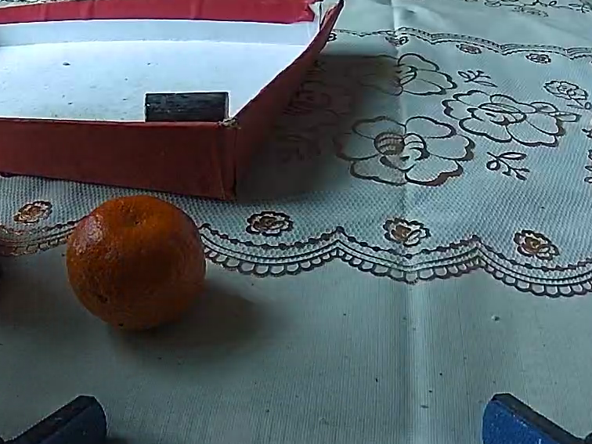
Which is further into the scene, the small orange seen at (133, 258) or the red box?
the red box

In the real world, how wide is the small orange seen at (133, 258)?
1.6 inches

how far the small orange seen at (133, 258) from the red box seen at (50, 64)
10.7 inches

